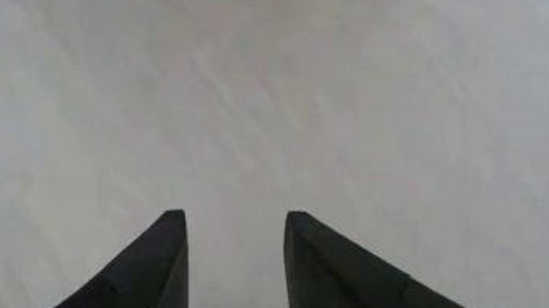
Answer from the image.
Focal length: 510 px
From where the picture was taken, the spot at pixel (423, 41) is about 9in away.
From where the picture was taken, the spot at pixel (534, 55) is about 9in away.
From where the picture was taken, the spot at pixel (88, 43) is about 8in away.
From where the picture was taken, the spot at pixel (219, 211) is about 8in away.
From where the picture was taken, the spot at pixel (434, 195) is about 8in away.
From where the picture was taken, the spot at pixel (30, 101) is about 8in away.
